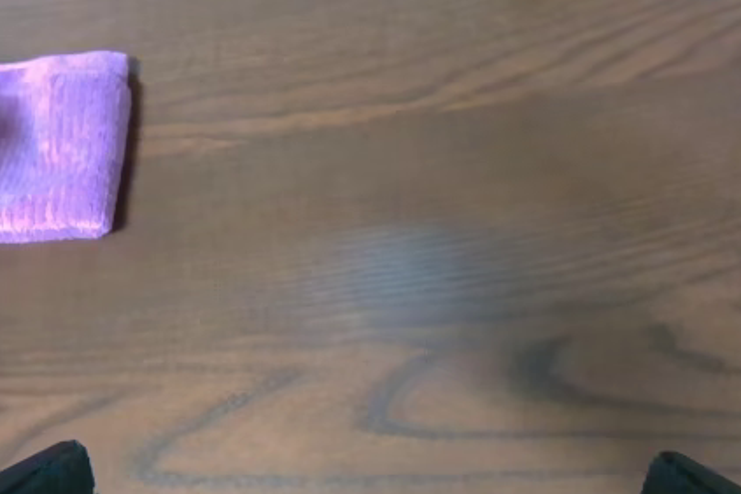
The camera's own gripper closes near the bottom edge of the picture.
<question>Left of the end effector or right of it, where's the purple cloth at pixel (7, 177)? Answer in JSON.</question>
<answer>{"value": "left"}</answer>
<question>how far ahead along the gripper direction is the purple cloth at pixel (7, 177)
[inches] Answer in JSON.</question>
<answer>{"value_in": 13.0}</answer>
